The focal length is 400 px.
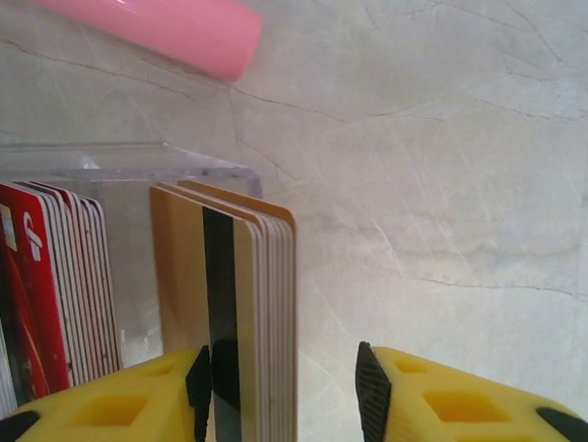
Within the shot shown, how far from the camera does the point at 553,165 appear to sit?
17.3 centimetres

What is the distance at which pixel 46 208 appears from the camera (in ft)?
0.251

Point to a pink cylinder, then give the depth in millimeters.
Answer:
(130, 13), 106 millimeters

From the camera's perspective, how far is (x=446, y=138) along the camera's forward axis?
15.9cm

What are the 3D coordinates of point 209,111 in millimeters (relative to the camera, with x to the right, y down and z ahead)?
(-29, -38, 136)

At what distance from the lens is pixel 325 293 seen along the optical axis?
163 mm

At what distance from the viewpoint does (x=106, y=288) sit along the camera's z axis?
0.084 meters

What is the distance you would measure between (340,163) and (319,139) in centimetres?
1.2

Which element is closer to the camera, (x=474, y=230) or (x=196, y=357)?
(x=196, y=357)

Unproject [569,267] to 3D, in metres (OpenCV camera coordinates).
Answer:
(0.127, 0.022, 0.188)

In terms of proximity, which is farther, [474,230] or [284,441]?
[474,230]

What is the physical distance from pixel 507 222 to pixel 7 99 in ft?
0.637

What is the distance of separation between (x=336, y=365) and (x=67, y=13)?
16.0cm

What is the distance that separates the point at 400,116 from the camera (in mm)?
152

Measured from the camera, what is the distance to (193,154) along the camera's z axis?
13.9 cm

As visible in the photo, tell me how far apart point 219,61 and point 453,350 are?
0.519ft

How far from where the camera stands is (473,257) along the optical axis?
17.5 centimetres

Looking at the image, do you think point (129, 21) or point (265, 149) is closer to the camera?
point (129, 21)
